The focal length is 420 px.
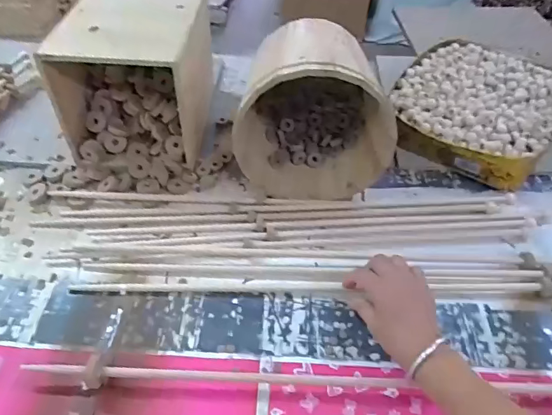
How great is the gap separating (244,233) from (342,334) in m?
0.197

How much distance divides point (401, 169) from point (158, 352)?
0.490m

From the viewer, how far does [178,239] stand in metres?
0.619

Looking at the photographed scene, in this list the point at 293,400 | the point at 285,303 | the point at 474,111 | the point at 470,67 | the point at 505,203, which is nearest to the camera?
the point at 293,400

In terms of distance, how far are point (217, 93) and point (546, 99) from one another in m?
0.646

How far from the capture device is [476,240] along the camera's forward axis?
0.636 metres

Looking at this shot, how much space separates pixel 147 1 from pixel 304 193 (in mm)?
394

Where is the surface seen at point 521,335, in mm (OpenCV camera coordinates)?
(308, 160, 531)

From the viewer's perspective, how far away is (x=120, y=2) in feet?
2.151

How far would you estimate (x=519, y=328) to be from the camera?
0.538 meters

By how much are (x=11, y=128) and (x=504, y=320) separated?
85.6cm

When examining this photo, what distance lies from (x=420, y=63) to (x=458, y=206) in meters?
0.349

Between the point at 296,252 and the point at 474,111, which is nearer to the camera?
the point at 296,252

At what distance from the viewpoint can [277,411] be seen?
46.4 cm

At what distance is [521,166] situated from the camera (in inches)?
25.86

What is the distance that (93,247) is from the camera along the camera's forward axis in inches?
23.77

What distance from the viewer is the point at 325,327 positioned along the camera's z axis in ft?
1.754

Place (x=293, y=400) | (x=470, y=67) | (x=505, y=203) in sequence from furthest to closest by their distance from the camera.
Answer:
(x=470, y=67) → (x=505, y=203) → (x=293, y=400)

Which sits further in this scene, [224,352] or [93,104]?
[93,104]

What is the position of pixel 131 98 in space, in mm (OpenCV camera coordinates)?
(-240, -180, 702)

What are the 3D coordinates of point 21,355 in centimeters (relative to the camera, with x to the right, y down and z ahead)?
(-29.7, 17.3, 49.4)

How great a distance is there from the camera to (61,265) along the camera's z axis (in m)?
0.586
